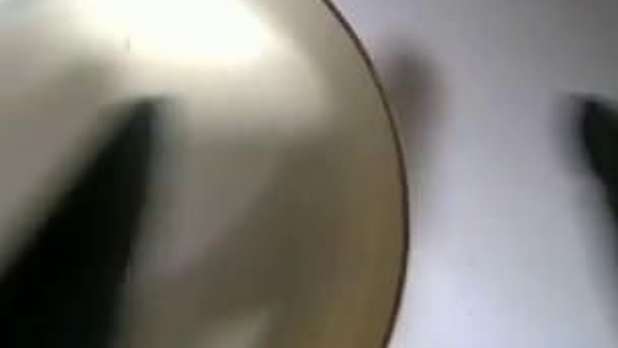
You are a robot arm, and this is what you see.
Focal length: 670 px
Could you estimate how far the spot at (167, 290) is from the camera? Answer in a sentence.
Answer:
The depth of the spot at (167, 290) is 16 cm.
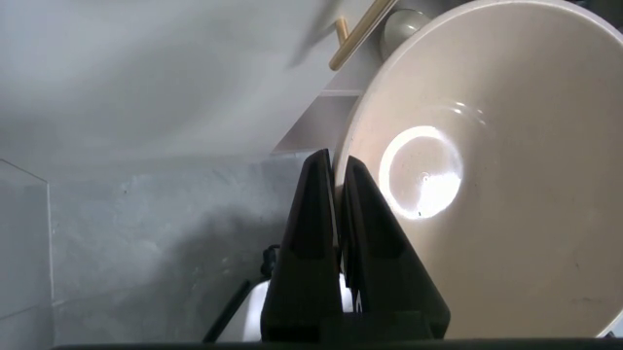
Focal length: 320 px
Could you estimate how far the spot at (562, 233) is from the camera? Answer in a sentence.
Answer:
The depth of the spot at (562, 233) is 16 cm.
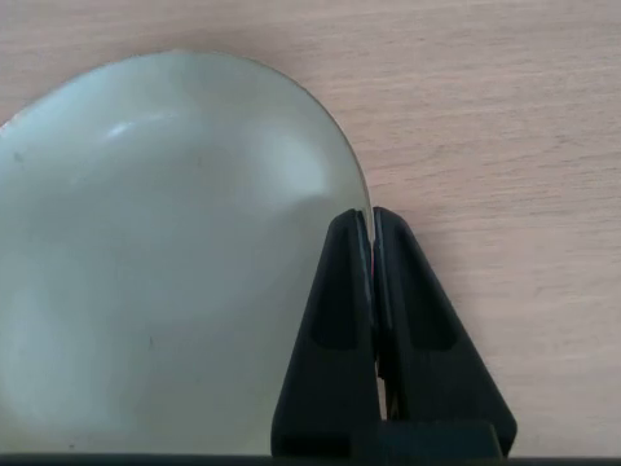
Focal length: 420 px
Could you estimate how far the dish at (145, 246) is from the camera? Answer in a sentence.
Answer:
The depth of the dish at (145, 246) is 16 cm.
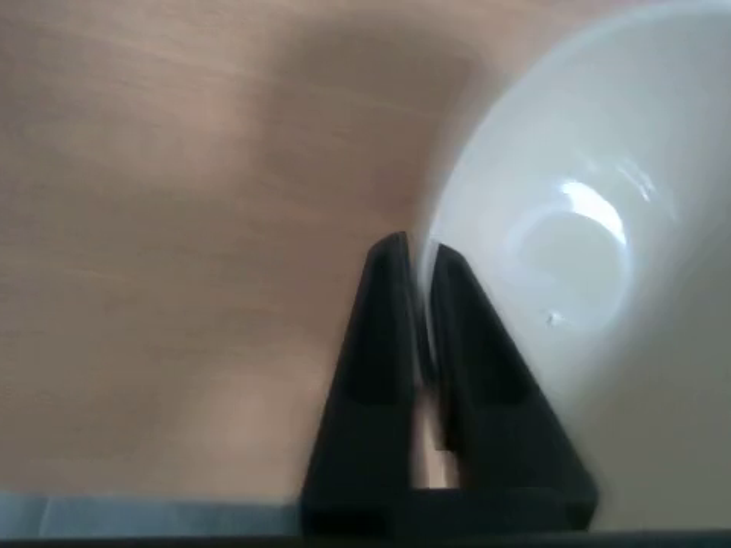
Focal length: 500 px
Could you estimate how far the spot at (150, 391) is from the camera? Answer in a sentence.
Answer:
The depth of the spot at (150, 391) is 16 cm.
